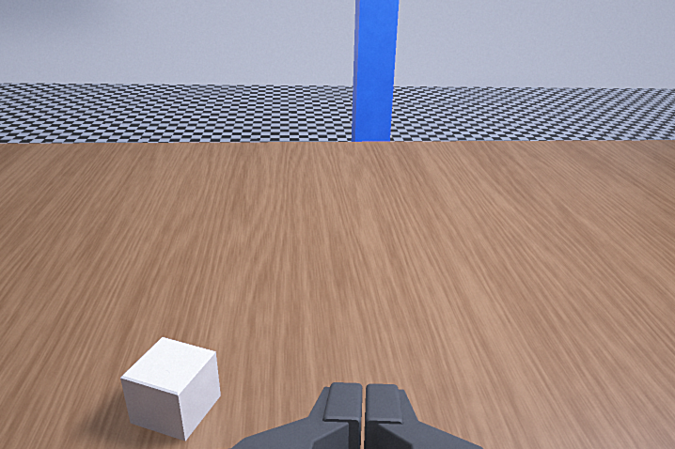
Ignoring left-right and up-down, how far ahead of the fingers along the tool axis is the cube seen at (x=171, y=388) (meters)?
Approx. 0.076 m.
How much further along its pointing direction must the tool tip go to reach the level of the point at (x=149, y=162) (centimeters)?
37.3 cm from the fingertips.
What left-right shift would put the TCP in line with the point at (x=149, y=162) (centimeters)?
20.9 cm to the left, roughly.
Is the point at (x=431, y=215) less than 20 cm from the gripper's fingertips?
No
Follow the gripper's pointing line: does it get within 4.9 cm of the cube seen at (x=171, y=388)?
No
